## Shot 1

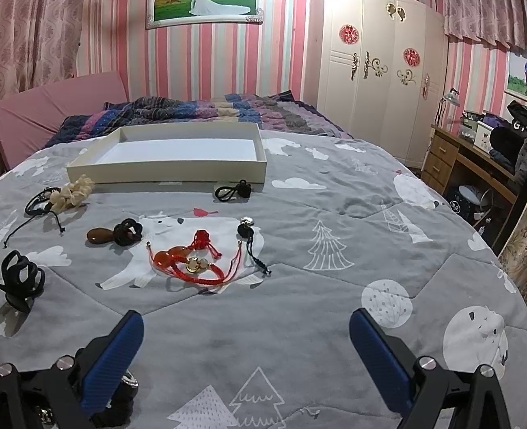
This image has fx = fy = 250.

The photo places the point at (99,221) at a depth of 0.26 m.
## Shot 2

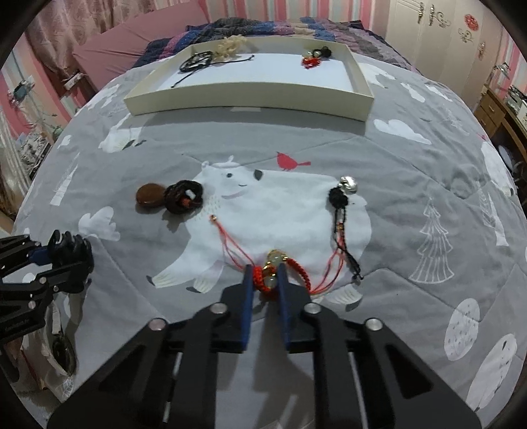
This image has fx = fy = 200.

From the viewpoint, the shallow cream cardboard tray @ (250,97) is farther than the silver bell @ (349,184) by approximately 0.04 m.
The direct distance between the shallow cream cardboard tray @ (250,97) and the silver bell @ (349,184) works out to 0.14 m.
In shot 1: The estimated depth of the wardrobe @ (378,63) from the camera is 2.03 m.
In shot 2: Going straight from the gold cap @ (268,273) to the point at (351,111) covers 0.18 m.
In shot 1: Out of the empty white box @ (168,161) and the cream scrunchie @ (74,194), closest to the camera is the cream scrunchie.
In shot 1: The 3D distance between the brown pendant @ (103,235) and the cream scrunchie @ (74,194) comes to 0.09 m.
